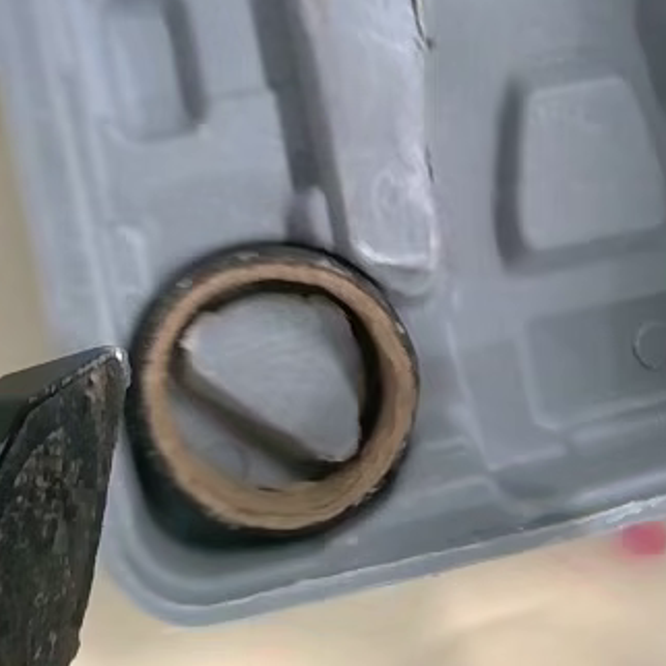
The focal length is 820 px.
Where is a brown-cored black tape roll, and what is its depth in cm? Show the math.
Position in the image: (207, 507)
Edge pixels: (273, 245), (273, 540)
Size in pixels = 540 − 245 = 295 px
Physical size ≈ 4.3 cm
Depth = focal length × physical size ÷ size in pixels = 820 × 4.3 ÷ 295 = 12.0 cm
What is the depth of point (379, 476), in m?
0.122
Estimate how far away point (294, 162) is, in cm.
12.3
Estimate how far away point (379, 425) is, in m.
0.123
